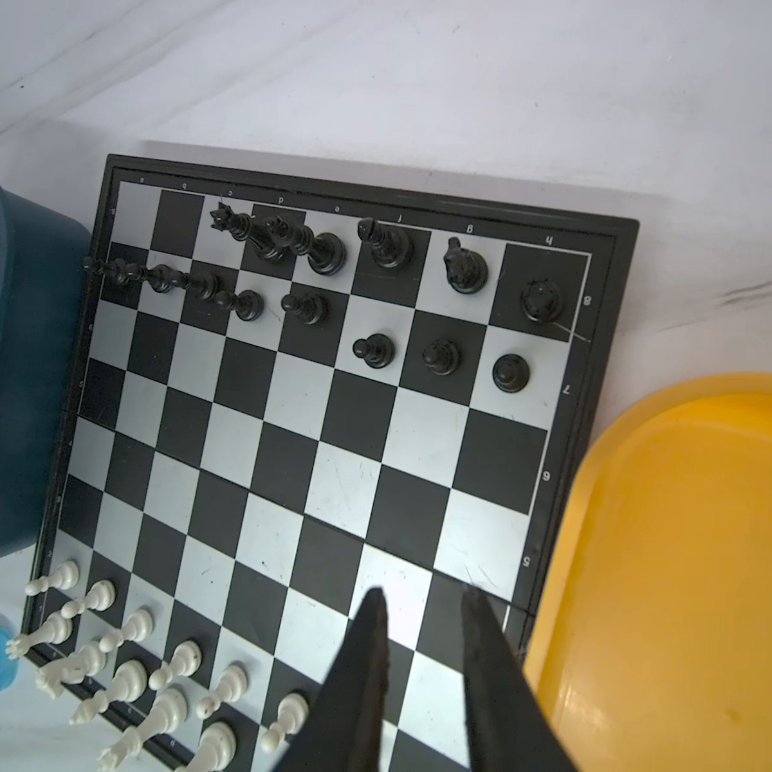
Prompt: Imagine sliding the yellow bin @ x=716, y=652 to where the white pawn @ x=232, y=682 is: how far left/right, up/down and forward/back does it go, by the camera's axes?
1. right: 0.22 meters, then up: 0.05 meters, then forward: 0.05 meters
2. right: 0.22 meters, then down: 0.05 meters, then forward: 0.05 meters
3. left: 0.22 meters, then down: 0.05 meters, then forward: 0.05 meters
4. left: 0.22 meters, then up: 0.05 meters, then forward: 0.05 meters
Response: 3. left: 0.22 meters, then down: 0.05 meters, then forward: 0.05 meters

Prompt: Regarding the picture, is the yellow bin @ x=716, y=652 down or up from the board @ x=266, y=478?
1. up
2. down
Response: 2. down

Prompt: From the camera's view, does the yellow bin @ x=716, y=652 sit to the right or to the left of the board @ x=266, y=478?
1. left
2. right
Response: 2. right

